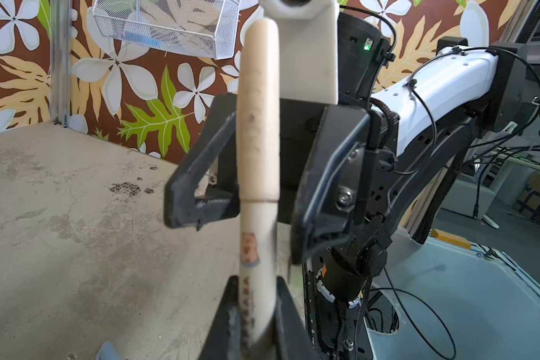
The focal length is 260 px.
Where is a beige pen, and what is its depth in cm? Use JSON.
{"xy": [257, 277], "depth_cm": 7.3}
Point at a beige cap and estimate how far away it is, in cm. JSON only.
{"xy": [257, 111], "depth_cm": 8.0}
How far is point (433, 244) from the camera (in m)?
0.649
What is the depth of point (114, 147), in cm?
65.3
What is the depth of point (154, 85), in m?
0.691
